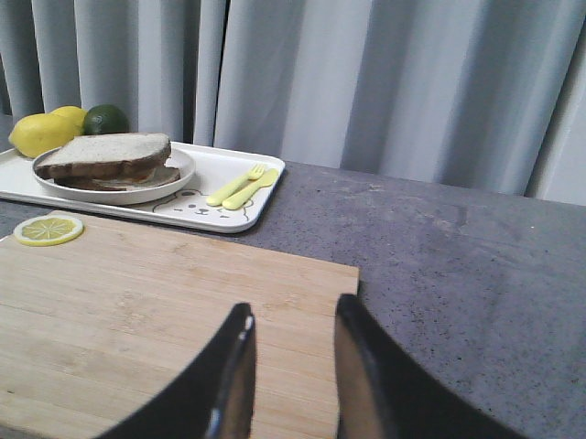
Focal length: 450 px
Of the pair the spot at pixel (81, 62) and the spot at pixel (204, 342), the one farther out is the spot at pixel (81, 62).
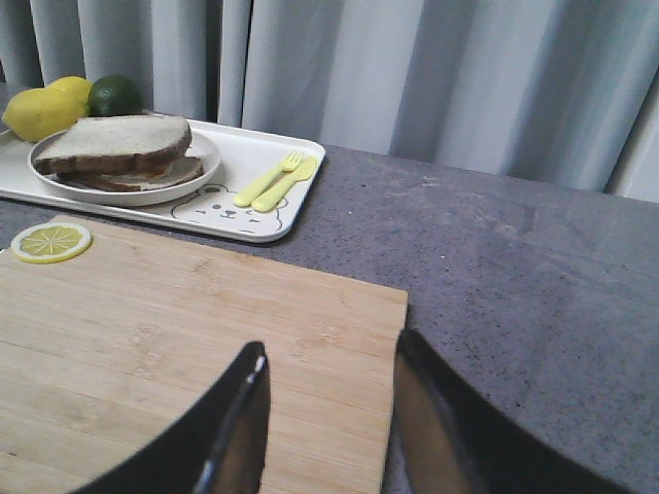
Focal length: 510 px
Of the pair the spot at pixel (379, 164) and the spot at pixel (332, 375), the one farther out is the spot at pixel (379, 164).
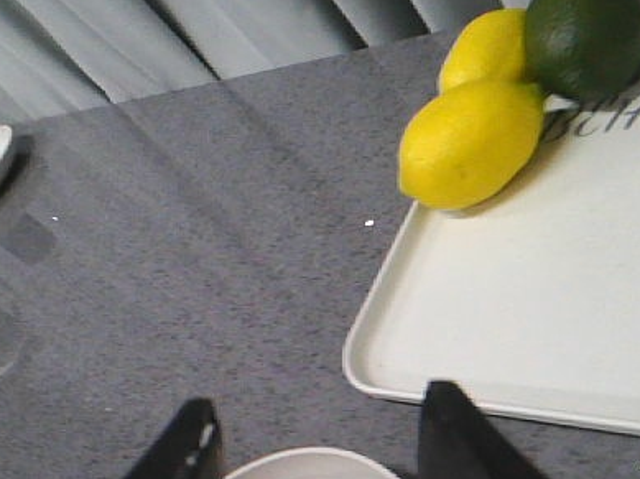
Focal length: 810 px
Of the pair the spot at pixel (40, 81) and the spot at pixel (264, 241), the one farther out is the spot at pixel (40, 81).
